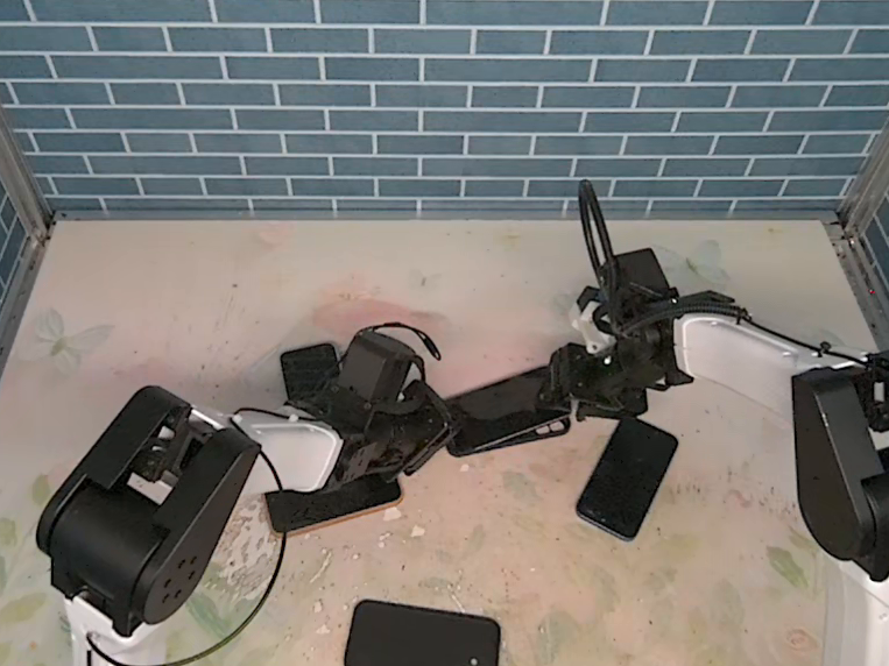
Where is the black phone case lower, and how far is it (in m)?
(392, 640), 0.854 m
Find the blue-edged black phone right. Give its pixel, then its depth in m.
(615, 500), 0.967 m
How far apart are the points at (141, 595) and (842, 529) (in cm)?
44.6
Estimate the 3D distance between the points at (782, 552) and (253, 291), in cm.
71.5
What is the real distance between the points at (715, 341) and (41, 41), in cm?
85.6
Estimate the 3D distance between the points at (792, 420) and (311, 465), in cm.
36.7
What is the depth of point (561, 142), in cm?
116.8
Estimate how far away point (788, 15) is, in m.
1.029
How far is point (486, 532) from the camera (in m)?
0.931
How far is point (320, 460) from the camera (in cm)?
71.3
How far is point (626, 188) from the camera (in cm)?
124.1
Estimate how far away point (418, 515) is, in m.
0.944
